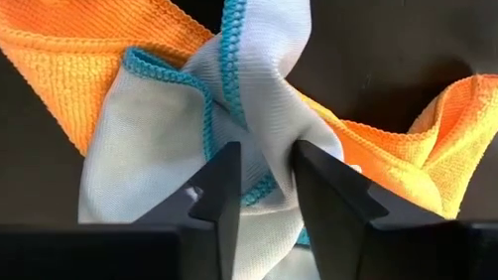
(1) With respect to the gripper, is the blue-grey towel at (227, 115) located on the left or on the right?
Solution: Left.
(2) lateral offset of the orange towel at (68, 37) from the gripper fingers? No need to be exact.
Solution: Left 0.07 meters.
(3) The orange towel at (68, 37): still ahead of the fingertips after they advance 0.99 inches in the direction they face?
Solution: Nope.
